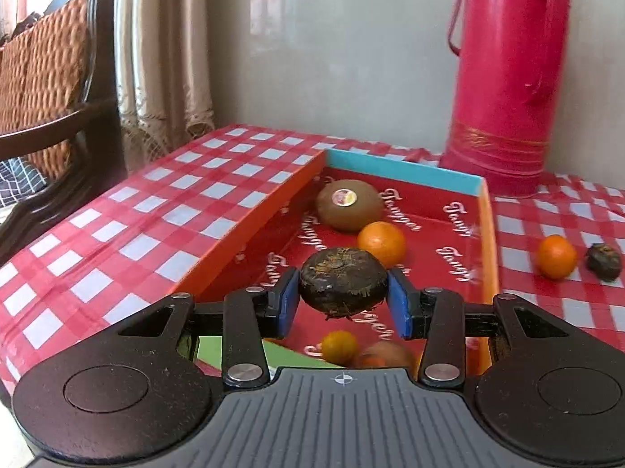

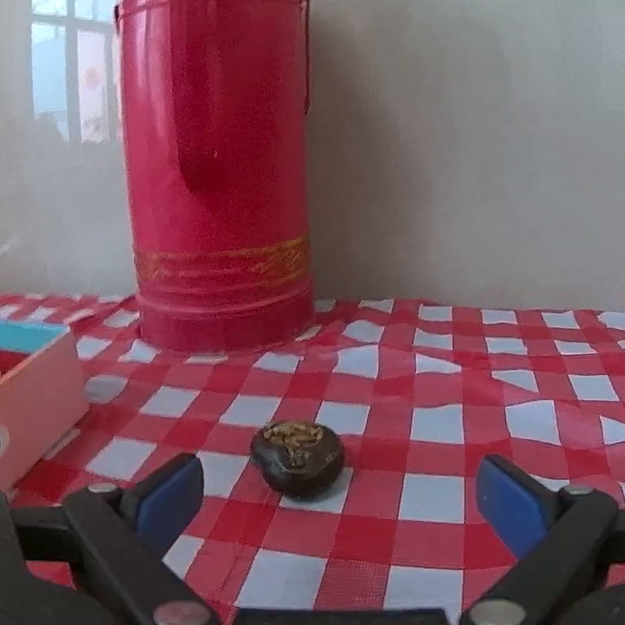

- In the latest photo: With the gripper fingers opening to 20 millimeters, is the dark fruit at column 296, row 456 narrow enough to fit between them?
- no
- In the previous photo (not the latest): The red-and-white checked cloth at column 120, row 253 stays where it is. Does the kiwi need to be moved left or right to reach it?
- left
